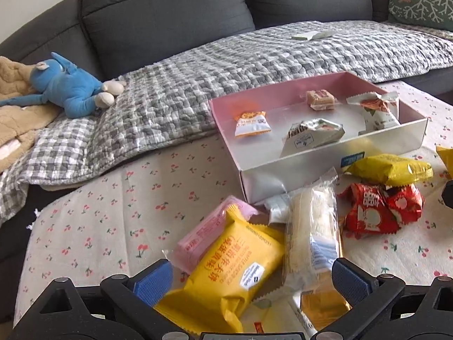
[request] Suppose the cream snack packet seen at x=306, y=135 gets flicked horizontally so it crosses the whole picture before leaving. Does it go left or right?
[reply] left
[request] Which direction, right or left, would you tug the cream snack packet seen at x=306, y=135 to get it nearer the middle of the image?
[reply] left
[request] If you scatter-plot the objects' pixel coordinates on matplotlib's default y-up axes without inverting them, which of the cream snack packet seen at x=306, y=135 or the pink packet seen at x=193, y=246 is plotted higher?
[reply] the pink packet
